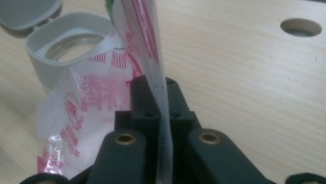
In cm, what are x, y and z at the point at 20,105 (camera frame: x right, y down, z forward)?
(-17.7, 1.8, 30.5)

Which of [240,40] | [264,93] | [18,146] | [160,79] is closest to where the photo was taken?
[160,79]

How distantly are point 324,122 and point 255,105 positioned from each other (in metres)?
0.060

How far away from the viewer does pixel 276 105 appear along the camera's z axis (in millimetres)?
286

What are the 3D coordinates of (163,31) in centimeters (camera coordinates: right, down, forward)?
(0.0, -9.3, 40.2)

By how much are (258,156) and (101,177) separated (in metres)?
0.218

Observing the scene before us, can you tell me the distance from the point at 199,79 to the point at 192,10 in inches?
6.78

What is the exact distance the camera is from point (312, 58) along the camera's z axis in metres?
0.336

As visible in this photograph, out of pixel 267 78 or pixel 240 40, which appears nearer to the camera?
pixel 267 78

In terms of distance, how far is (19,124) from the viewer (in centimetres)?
28.4

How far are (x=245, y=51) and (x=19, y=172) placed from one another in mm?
301

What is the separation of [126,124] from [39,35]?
18.3 cm

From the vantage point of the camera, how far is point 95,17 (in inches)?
9.35

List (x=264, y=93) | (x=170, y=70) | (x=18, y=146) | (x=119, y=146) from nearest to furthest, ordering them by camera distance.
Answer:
1. (x=119, y=146)
2. (x=18, y=146)
3. (x=264, y=93)
4. (x=170, y=70)

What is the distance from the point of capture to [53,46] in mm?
237

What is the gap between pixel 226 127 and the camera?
271mm

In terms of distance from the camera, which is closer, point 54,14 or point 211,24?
point 54,14

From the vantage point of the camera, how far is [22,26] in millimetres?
222

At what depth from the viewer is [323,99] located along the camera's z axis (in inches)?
11.40

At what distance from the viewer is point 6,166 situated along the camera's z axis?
0.247 meters

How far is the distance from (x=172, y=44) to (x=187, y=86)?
8.8cm

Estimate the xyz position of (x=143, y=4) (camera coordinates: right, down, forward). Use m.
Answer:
(-0.007, -0.029, 0.086)

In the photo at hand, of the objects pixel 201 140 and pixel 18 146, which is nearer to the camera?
pixel 201 140
